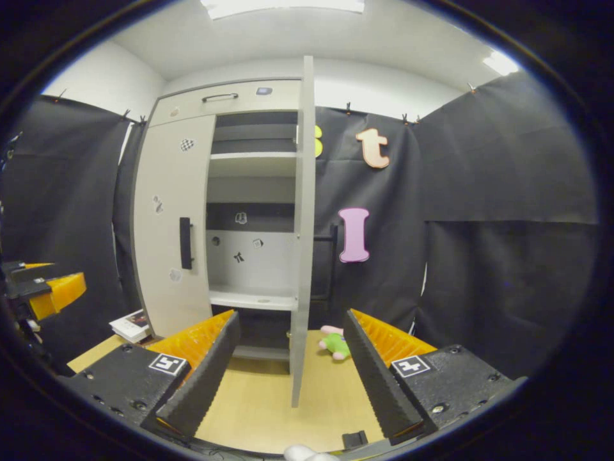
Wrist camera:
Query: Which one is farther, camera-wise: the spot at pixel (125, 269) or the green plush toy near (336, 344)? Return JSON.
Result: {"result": "spot at pixel (125, 269)"}
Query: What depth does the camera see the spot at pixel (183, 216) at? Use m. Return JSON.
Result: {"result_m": 0.470}
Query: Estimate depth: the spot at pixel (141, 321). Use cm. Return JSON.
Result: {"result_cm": 57.3}
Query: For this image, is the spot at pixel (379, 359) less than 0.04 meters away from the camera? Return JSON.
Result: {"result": false}
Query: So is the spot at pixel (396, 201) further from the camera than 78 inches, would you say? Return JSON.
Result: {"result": false}
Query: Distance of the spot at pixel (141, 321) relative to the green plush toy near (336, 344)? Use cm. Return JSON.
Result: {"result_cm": 85.5}
